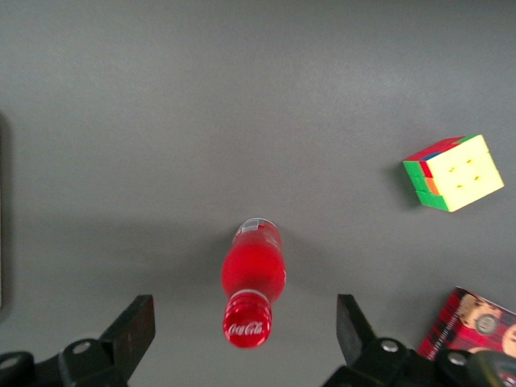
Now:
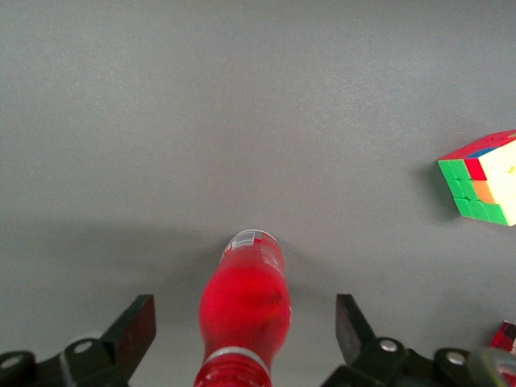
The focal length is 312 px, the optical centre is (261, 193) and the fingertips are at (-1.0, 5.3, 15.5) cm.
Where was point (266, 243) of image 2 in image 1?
[268, 228]
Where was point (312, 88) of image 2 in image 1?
[301, 104]
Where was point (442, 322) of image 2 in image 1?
[408, 288]
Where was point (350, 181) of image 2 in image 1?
[333, 179]
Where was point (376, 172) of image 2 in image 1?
[354, 171]
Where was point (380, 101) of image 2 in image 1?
[357, 114]
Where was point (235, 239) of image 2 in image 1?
[244, 225]
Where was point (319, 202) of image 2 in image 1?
[309, 195]
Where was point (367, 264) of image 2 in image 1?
[348, 243]
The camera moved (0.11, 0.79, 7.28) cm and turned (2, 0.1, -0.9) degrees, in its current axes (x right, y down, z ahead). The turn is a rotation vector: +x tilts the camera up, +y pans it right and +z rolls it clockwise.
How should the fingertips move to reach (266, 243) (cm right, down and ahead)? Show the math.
Same point in image 1: (268, 228)
Lens distortion: small
With the camera's turn undone = (268, 228) rotated by (-2, -0.1, 0.9) degrees = (267, 239)
Parallax in y = 239 - 243 = -4 px, too small to triangulate
Estimated depth ~ 25.1 cm
Right of the camera = (x - centre x) * depth / focal length = (266 - 261) * 25.1 / 312 = 0.4 cm
Down from the camera = (y - centre y) * depth / focal length = (243 - 193) * 25.1 / 312 = 4.0 cm
Offset = (right, down, depth) - fingertips = (0.4, 4.0, 25.1) - (-1.0, 5.3, 15.5) = (1.4, -1.3, 9.6) cm
Between the fingers? no
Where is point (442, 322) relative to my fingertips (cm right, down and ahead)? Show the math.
Same point in image 1: (408, 288)
Lens distortion: small
With the camera's turn undone = (408, 288) rotated by (-2, -0.1, 0.9) degrees = (407, 302)
Parallax in x = 407 - 442 = -35 px
Pixels from centre = 407 - 261 = 146 px
Depth = (focal length * move right - pixels from centre * move ahead) / parallax = (312 * 0.11 - 146 * 7.28) / (-35) = (34.32 - 1062.88) / (-35) = -1028.56 / (-35) = 29.4 cm
Right of the camera ~ 17.2 cm
Down from the camera ~ 12.3 cm
Offset = (right, down, depth) - fingertips = (17.2, 12.3, 29.4) - (-1.0, 5.3, 15.5) = (18.2, 7.0, 13.9) cm
Between the fingers? no
